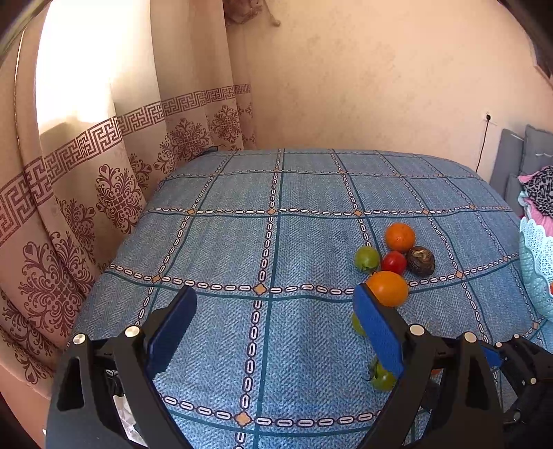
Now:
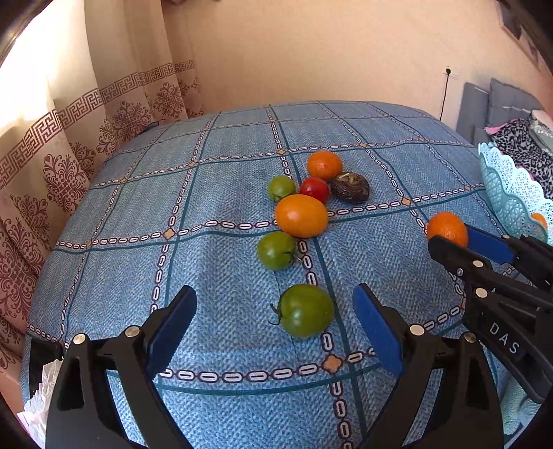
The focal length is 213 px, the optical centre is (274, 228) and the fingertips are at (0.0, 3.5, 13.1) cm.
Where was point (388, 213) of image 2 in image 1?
[446, 285]
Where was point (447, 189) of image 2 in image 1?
[489, 261]
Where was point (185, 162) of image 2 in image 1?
[263, 207]
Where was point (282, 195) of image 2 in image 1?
[370, 267]
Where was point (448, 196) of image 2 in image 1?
[490, 268]
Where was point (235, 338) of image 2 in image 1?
[330, 391]
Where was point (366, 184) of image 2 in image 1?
[433, 260]
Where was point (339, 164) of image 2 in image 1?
[413, 238]
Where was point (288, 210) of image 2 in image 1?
[379, 285]
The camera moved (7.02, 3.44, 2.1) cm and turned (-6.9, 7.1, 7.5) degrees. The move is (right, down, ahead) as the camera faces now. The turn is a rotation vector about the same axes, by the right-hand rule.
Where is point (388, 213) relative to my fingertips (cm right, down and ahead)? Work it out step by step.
Same point in image 1: (446, 285)
Lens distortion: too large to triangulate
Depth ≈ 19.5 cm
Right of the camera ≈ 11.6 cm
Down from the camera ≈ -1.5 cm
Offset = (right, down, depth) − fingertips = (11.6, -1.5, 19.5) − (0.0, 3.5, 13.1) = (11.6, -5.0, 6.4) cm
Between the fingers? no
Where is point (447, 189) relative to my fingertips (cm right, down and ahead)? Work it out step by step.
Same point in image 1: (489, 261)
Lens distortion: too large to triangulate
Depth ≈ 20.7 cm
Right of the camera ≈ 22.6 cm
Down from the camera ≈ -5.0 cm
Offset = (right, down, depth) − fingertips = (22.6, -5.0, 20.7) − (0.0, 3.5, 13.1) = (22.6, -8.5, 7.6) cm
Between the fingers? no
